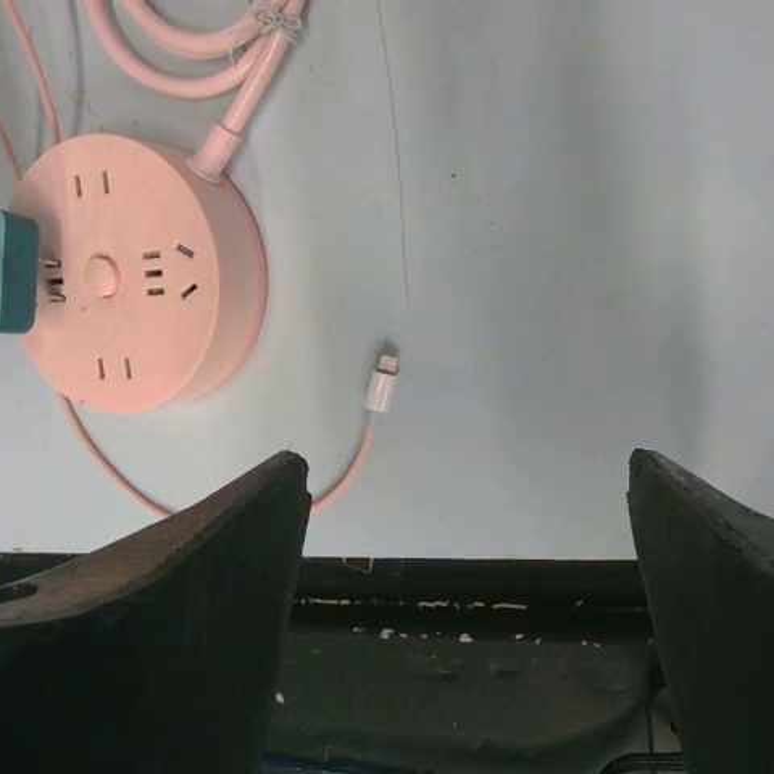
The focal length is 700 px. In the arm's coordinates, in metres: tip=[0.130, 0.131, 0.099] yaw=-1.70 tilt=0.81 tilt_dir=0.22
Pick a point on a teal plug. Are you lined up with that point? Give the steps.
Teal plug: pixel (18, 278)
Going straight down, the gripper lands at: (560, 405)
Offset right in the image ≈ -0.176 m
Offset up in the image ≈ 0.044 m
Image right, in the arm's axes = (cos(yaw), sin(yaw)) = (cos(-1.70), sin(-1.70)) = (-0.129, -0.992)
Image up, in the arm's axes = (-sin(yaw), cos(yaw)) = (0.992, -0.129)
Move = offset right * image right + offset up * image up = -0.176 * (-0.129, -0.992) + 0.044 * (0.992, -0.129) = (0.066, 0.169) m
Goal = tip + move = (0.130, 0.131) + (0.066, 0.169) = (0.196, 0.300) m
Length of the move = sqrt(0.066^2 + 0.169^2) = 0.181 m
Lined up (within 0.02 m)? 0.181 >= 0.02, so no
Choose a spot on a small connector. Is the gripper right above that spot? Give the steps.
Small connector: pixel (382, 373)
Going straight down, the gripper lands at: (560, 405)
Offset right in the image ≈ -0.063 m
Offset up in the image ≈ 0.010 m
Image right, in the arm's axes = (cos(yaw), sin(yaw)) = (cos(-1.70), sin(-1.70)) = (-0.129, -0.992)
Image up, in the arm's axes = (-sin(yaw), cos(yaw)) = (0.992, -0.129)
Move = offset right * image right + offset up * image up = -0.063 * (-0.129, -0.992) + 0.010 * (0.992, -0.129) = (0.018, 0.061) m
Goal = tip + move = (0.130, 0.131) + (0.018, 0.061) = (0.148, 0.192) m
Length of the move = sqrt(0.018^2 + 0.061^2) = 0.064 m
Lined up (within 0.02 m)? 0.064 >= 0.02, so no
